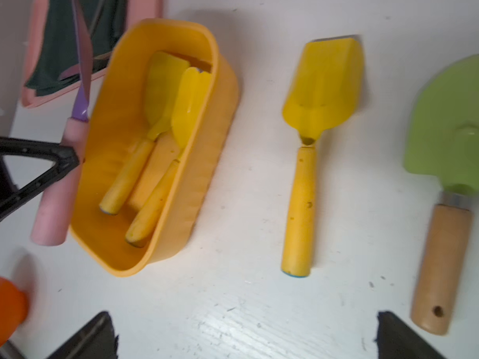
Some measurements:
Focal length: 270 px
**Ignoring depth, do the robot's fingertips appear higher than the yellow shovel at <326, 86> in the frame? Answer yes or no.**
No

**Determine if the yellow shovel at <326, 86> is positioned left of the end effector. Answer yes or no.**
No

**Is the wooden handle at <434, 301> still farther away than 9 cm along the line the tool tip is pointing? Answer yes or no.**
No

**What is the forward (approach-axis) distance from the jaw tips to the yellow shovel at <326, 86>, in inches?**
6.6

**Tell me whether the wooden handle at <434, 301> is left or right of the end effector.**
right

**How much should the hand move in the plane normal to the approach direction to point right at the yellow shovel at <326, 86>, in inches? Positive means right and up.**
(2.8, 2.0)

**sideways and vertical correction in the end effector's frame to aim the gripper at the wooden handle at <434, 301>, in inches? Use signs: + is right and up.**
(5.0, -2.4)

